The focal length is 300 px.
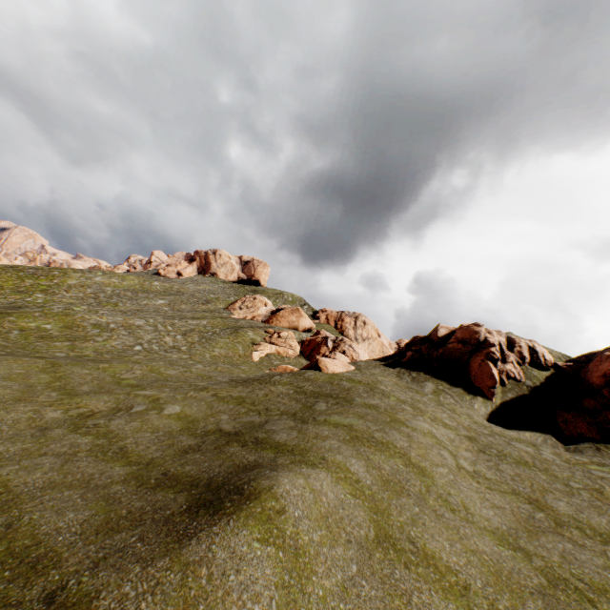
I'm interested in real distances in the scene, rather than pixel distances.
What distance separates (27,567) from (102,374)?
16891 mm

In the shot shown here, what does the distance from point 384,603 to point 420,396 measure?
590 inches

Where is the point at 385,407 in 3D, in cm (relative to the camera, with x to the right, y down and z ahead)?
(415, 528, 1570)

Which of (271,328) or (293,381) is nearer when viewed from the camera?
(293,381)

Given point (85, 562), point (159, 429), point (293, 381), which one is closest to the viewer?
point (85, 562)

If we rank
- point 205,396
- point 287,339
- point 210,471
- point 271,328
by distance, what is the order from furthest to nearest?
point 271,328, point 287,339, point 205,396, point 210,471

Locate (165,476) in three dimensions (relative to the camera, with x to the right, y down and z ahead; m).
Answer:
(-3.98, 4.88, 8.70)

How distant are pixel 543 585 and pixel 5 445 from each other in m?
16.2

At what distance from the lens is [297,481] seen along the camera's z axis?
7457 mm

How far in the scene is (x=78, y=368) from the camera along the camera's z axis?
784 inches

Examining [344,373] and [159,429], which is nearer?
[159,429]

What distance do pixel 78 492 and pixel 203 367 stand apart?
832 inches

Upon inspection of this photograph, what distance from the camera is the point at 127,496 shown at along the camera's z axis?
7.60 metres

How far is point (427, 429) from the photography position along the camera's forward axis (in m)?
13.7

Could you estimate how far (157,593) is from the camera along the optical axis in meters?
4.60

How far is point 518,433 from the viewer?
18.0 metres

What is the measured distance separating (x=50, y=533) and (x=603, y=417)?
86.5ft

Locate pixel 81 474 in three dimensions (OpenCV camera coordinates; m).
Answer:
(-6.46, 4.89, 8.81)

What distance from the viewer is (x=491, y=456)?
13594mm

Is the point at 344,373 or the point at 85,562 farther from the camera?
the point at 344,373

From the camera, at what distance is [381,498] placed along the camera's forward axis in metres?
8.44

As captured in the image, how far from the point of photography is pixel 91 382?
1788 cm

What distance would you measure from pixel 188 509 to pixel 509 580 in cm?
751
